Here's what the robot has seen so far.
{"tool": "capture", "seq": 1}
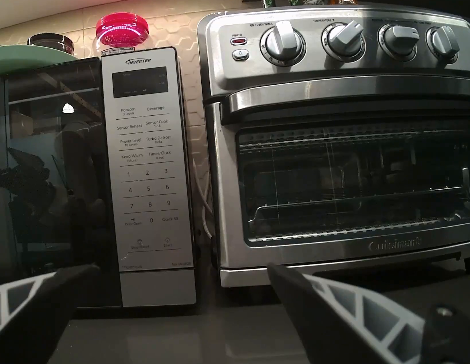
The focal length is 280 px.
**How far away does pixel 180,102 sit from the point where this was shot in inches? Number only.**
11.9

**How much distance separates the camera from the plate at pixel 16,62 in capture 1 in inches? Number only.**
10.7

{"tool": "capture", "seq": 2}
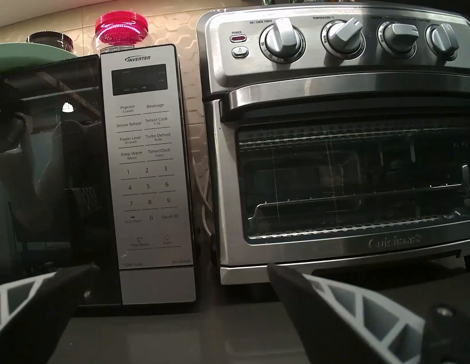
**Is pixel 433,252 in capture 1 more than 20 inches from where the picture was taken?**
No

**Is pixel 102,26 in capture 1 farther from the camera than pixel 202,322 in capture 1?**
Yes

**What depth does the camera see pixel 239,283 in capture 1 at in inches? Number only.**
12.0

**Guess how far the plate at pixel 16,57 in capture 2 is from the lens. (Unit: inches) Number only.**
10.6

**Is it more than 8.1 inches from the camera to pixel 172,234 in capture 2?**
Yes

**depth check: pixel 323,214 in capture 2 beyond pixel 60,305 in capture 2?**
Yes

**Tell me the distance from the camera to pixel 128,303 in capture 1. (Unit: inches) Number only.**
11.4

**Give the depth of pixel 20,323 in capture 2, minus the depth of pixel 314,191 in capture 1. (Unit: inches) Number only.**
-10.5

